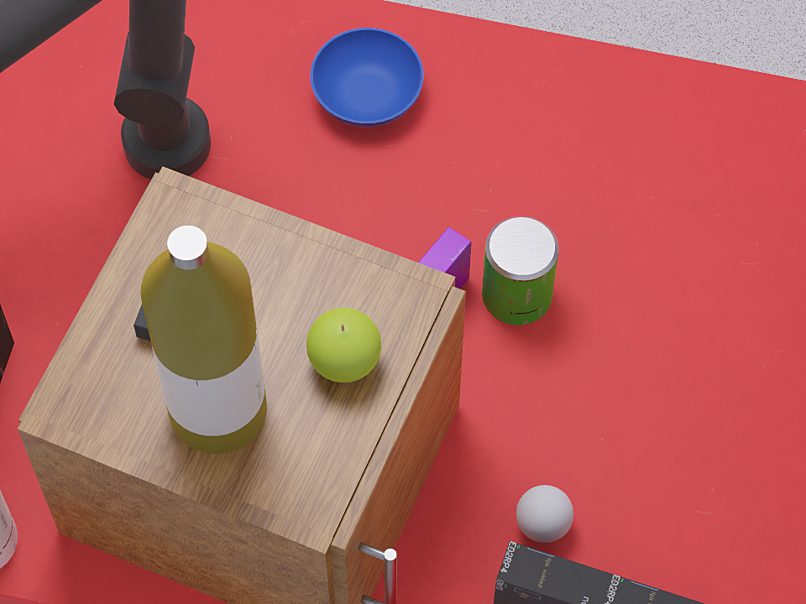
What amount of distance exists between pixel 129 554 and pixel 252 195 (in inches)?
17.08

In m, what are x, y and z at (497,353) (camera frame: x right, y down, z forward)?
(0.098, 0.054, 2.243)

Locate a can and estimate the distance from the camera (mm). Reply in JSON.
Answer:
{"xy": [520, 270], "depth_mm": 2162}

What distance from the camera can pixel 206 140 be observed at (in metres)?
2.322

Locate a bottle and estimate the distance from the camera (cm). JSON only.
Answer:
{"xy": [205, 342], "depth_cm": 171.0}

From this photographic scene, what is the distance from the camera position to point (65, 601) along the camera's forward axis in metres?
2.121

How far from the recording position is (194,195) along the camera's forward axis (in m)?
2.028

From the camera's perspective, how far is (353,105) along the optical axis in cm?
237.5

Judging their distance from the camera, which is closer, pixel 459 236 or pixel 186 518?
pixel 186 518

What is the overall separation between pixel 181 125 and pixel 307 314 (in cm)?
40.0

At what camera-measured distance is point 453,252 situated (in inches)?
86.71

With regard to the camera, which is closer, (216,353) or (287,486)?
(216,353)

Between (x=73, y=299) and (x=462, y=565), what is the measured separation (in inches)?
19.74

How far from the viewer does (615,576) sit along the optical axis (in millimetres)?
2040

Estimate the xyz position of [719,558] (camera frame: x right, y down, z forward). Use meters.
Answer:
(0.313, 0.254, 2.141)

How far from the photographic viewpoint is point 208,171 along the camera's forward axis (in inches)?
92.16

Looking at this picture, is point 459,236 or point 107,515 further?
point 459,236

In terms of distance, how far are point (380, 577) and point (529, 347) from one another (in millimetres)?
296

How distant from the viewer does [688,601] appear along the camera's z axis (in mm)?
2029
